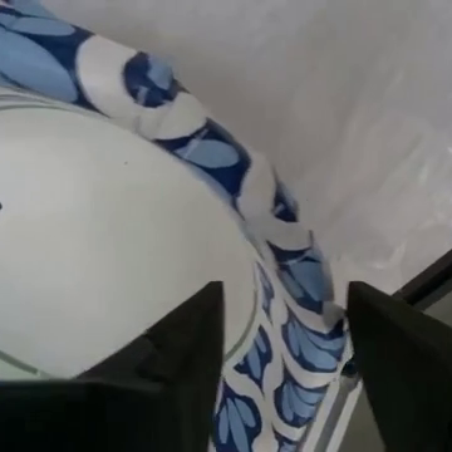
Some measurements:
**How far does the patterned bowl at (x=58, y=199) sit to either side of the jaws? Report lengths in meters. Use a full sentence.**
To be in line with the patterned bowl at (x=58, y=199), the fingertips should slide 0.072m to the left.

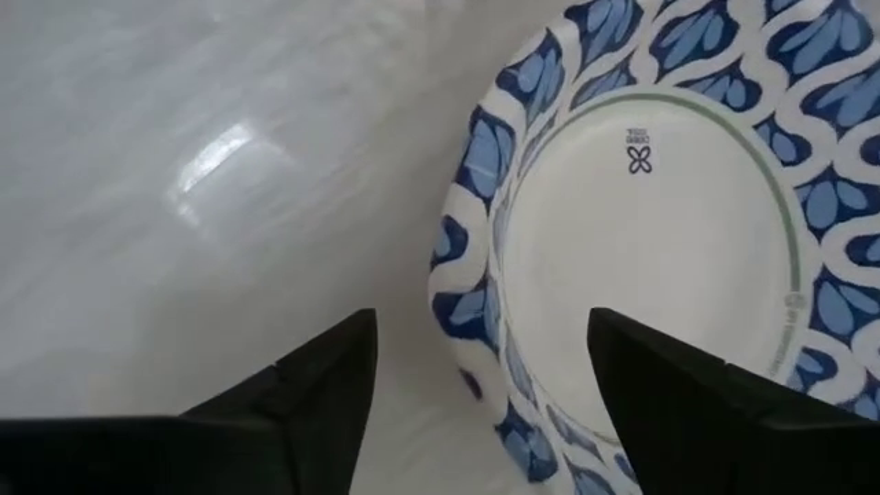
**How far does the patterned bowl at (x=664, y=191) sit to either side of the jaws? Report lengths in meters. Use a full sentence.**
To be in line with the patterned bowl at (x=664, y=191), the fingertips should slide 0.070m to the right.

